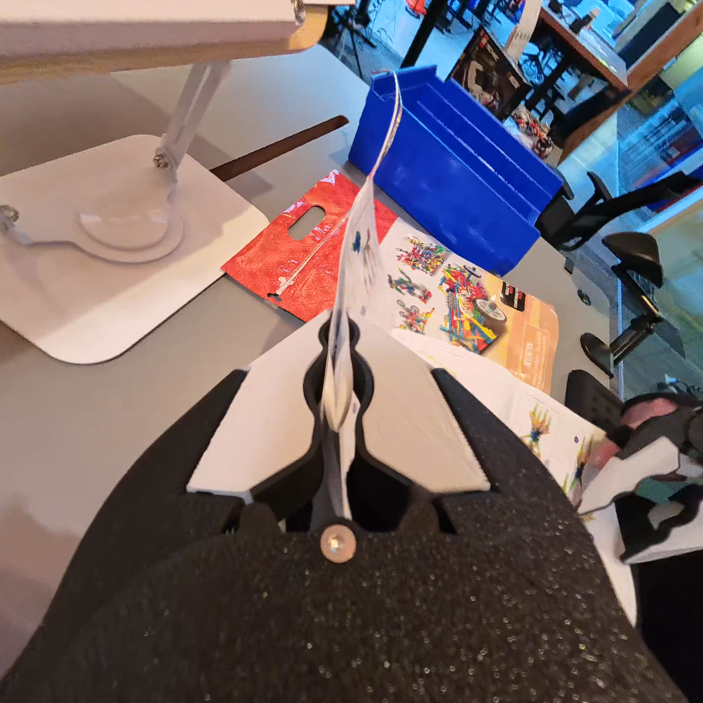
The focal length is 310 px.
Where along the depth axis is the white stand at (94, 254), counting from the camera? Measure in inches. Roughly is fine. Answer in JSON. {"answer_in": 9}
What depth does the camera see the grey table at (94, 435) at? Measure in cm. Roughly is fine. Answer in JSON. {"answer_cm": 20}
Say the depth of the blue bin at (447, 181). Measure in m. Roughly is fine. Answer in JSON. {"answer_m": 0.39}
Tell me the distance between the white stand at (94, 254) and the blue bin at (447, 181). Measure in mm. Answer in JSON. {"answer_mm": 385}
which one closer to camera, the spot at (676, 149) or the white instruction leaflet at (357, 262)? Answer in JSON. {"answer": "white instruction leaflet at (357, 262)"}
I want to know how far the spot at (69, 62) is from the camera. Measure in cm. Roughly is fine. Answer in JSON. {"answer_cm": 12}
